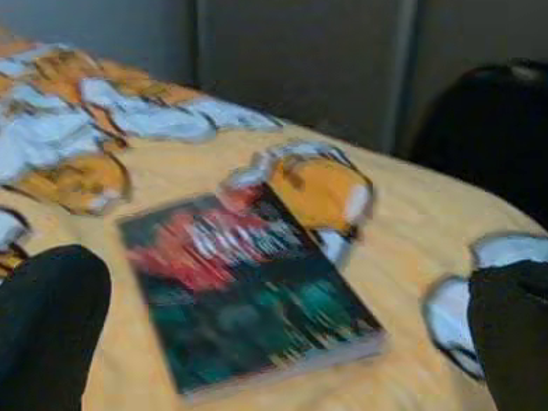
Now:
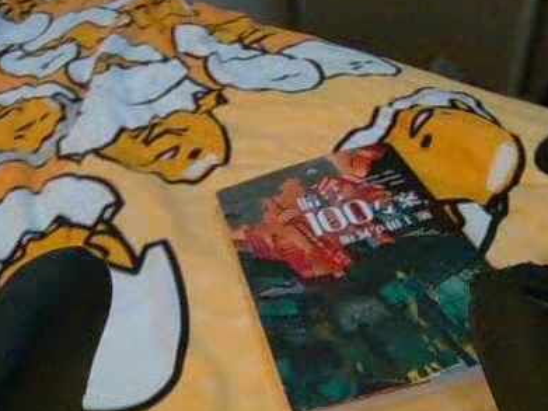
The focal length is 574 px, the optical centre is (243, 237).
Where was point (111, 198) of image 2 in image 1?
[18, 225]
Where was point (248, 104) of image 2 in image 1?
[147, 149]
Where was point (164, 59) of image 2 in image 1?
[70, 107]
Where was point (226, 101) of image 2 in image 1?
[126, 145]
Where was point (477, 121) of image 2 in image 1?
[338, 167]
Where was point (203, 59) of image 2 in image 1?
[107, 109]
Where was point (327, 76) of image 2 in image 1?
[218, 128]
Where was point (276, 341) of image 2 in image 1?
[165, 340]
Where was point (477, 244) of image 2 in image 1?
[333, 262]
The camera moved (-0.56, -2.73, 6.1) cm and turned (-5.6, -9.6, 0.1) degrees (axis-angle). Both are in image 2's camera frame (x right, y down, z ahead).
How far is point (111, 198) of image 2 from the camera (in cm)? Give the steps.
In image 1: (18, 225)
Lens distortion: small
Corrected for the turn = (18, 225) rotated by (5.6, 9.6, -0.1) degrees = (122, 171)
Shift in y = 171 - 198 = -27 px
Pixels from centre = 171 - 237 = -66 px
Depth = (focal length * move down - pixels from centre * move ahead) / shift = (574 * (-2.73) - (-66) * 6.1) / (-27) = (-1567.02 - (-402.6)) / (-27) = -1164.42 / (-27) = 43.1 cm
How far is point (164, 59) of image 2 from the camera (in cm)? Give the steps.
In image 1: (70, 107)
Lens distortion: small
Corrected for the turn = (70, 107) rotated by (5.6, 9.6, -0.1) degrees = (167, 52)
Shift in y = 52 - 59 = -7 px, too small to triangulate
Estimated depth ≈ 65.7 cm
